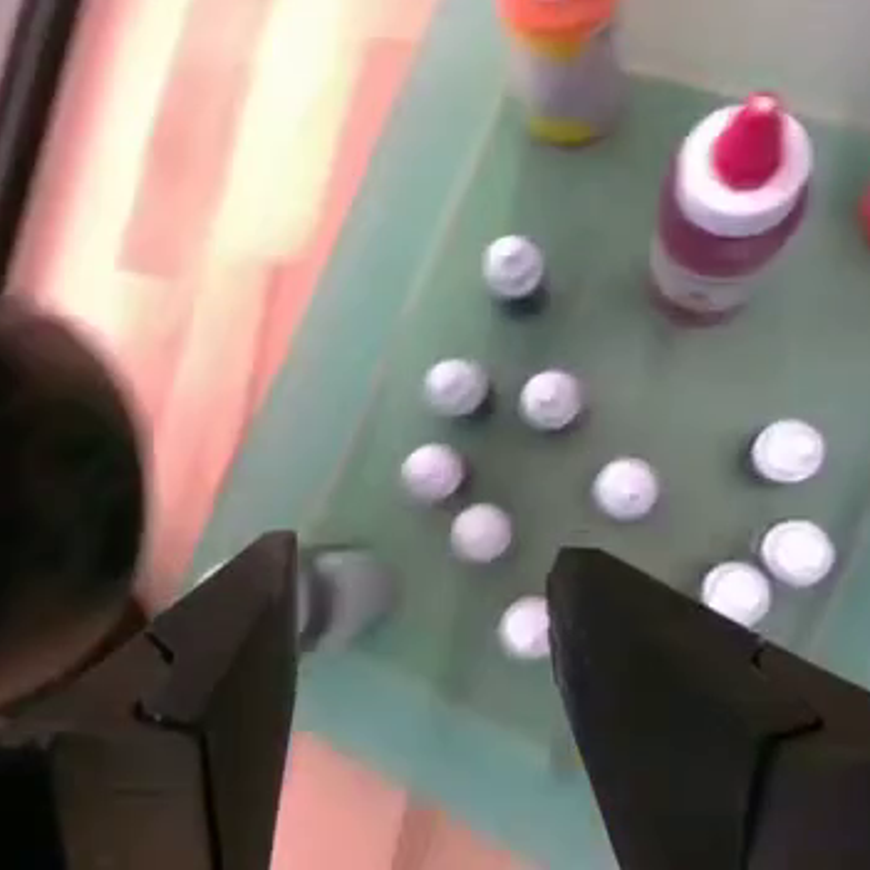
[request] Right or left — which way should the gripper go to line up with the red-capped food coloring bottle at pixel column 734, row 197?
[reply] right
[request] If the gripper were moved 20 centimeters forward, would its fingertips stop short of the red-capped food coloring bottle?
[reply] no
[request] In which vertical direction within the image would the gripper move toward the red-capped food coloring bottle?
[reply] up
